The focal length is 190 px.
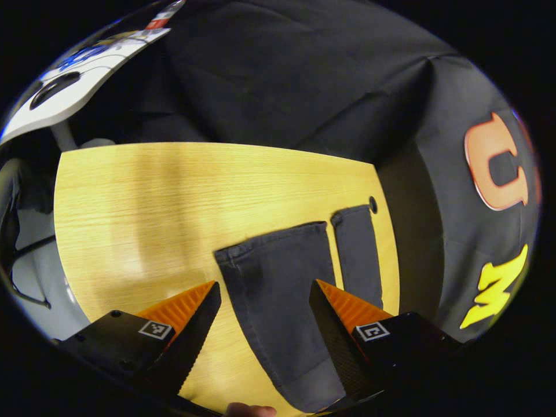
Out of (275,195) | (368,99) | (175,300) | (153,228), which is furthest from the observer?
(368,99)

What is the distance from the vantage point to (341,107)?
1.724ft

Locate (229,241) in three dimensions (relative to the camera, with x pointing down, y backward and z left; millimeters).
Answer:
(42, -199, 55)

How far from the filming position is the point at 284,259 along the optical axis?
0.236 m

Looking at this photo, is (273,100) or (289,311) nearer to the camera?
(289,311)

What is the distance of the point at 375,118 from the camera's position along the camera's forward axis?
51.6cm

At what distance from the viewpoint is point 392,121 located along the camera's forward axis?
0.478m

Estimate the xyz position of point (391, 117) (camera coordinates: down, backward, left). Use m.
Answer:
(-0.355, -0.475, -0.390)

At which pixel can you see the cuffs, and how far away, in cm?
(278, 255), 23.2 cm

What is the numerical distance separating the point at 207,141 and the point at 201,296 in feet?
2.519

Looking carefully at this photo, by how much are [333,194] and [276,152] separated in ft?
0.480

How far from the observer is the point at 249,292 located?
193 millimetres

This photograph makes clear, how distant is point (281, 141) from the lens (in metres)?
0.685

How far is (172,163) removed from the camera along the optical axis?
18.0 cm

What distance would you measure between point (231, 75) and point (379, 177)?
63.7 cm

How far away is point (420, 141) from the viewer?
41.2 centimetres

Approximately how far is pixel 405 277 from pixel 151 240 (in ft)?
2.396

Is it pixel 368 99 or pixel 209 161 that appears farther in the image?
pixel 368 99
